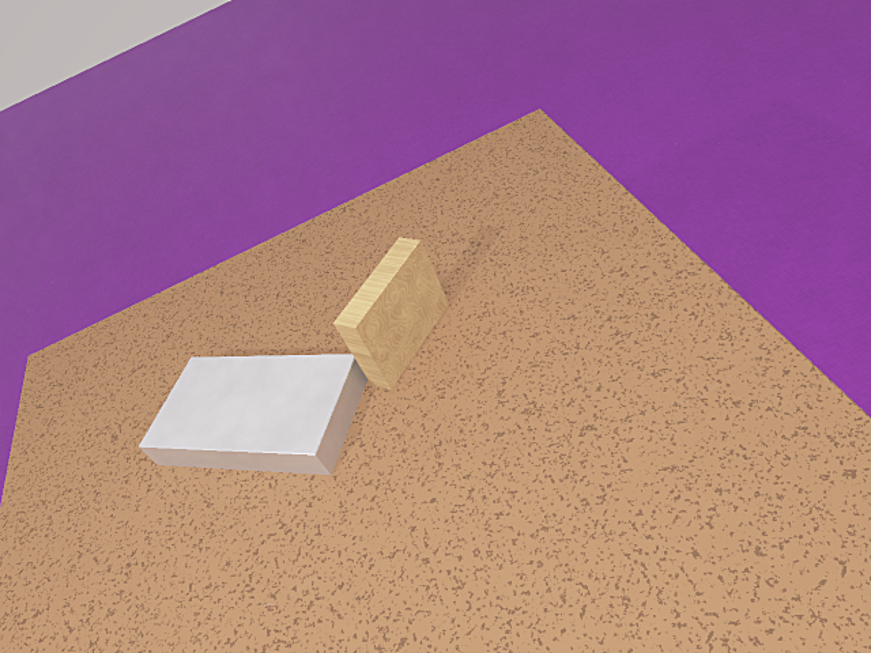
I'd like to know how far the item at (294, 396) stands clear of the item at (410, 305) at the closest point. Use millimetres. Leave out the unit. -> 4
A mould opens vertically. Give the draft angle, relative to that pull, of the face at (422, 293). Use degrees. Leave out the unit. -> 0
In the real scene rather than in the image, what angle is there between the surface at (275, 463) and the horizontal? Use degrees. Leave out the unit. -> 90
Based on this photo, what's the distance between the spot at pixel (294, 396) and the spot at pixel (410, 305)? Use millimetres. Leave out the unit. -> 127
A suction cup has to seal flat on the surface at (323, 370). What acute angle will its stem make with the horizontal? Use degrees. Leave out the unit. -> 90
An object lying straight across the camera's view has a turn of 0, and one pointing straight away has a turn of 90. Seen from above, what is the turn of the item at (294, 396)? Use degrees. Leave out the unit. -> 15
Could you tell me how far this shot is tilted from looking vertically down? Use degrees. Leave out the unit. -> 48
